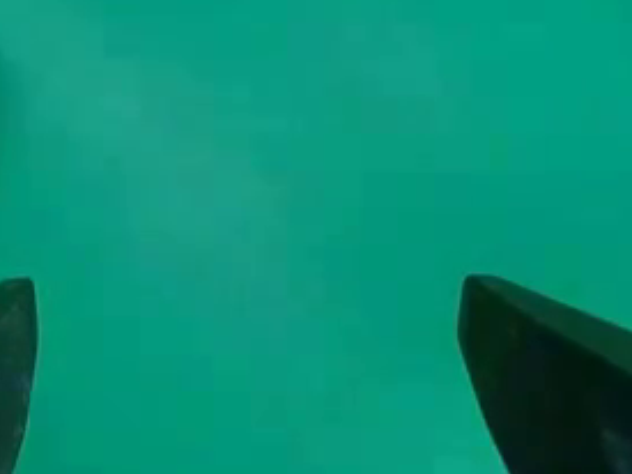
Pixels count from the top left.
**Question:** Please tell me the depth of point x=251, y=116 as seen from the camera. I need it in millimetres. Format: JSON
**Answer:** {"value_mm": 276}

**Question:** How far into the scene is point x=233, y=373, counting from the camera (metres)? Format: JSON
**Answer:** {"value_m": 0.28}

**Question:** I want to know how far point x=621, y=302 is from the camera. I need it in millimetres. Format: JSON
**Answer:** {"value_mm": 255}

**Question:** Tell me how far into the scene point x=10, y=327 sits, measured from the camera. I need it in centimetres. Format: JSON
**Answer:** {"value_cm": 9}

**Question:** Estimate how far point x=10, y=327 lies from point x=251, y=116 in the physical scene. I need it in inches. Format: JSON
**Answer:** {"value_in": 8}

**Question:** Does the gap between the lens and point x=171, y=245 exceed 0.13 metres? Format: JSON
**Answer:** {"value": true}

